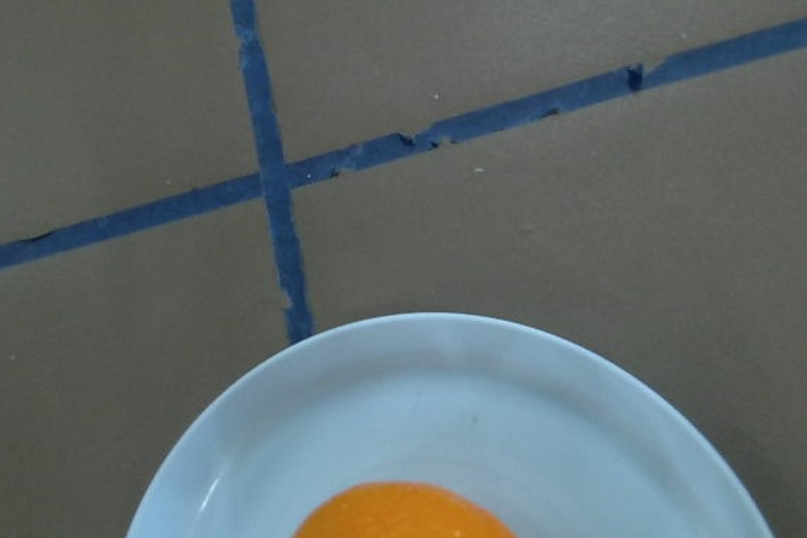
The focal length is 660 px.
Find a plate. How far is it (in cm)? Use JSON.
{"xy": [646, 534], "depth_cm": 18.0}
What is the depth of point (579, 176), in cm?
21.2
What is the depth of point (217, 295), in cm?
22.8
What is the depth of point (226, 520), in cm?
20.5
